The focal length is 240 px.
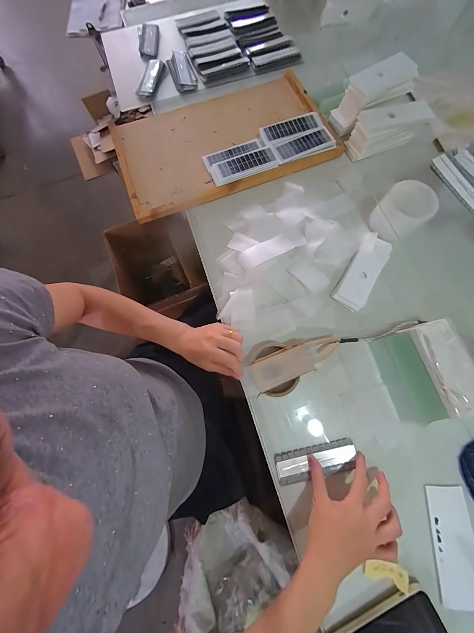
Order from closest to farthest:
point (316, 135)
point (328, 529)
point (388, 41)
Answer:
point (328, 529)
point (316, 135)
point (388, 41)

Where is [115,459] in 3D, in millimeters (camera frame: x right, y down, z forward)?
(-119, 137, 266)

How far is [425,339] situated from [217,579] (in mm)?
906

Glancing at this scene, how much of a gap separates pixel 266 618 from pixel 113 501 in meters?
0.27

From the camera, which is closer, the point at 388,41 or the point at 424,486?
the point at 424,486

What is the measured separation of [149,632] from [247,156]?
1701mm

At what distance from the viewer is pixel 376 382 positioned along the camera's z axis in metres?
0.44

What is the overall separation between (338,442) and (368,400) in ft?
0.29

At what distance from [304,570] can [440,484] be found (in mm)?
252

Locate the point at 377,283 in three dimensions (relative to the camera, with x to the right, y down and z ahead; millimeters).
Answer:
(286, -74, 473)

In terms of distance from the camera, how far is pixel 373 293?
473mm

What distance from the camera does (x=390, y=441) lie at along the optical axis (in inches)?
16.93

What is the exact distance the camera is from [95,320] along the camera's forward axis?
0.44 metres

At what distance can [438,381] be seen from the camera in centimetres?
38.3

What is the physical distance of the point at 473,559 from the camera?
39.1 cm

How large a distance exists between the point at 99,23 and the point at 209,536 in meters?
1.88

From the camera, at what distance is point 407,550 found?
1.312ft

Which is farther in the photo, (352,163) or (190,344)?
(352,163)

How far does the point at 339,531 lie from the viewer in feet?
1.18

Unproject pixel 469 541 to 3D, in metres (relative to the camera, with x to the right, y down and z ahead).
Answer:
(0.352, 0.329, 0.396)

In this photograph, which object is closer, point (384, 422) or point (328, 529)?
point (328, 529)

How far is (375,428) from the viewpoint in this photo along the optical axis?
0.43 m

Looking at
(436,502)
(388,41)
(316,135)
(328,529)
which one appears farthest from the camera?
(388,41)
